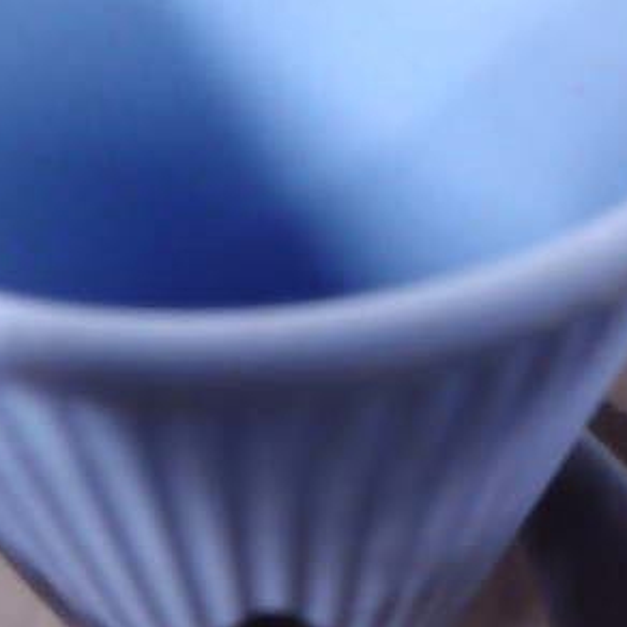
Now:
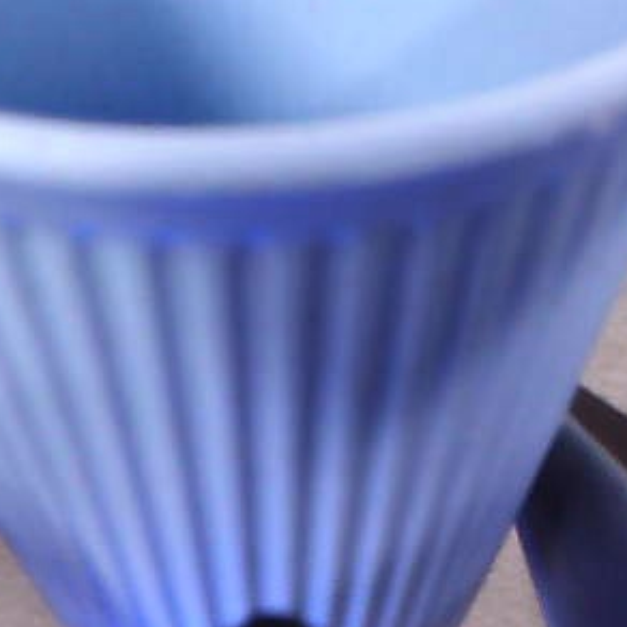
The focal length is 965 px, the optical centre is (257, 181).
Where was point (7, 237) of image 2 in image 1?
moved
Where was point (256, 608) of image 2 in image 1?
moved
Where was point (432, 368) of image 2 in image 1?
moved
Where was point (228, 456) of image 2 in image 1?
moved
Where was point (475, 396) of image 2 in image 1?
moved
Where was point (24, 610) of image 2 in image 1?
on the gripper
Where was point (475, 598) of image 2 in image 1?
on the gripper
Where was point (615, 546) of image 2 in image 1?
on the gripper
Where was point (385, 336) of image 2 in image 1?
moved
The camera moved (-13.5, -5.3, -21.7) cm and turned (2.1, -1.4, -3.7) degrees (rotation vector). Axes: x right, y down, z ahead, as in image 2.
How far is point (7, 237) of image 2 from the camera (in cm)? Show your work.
In image 1: it moved, so can't triangulate
Depth ≈ 5.3 cm
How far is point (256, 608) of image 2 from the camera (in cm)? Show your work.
In image 1: it moved, so can't triangulate
Depth ≈ 8.2 cm
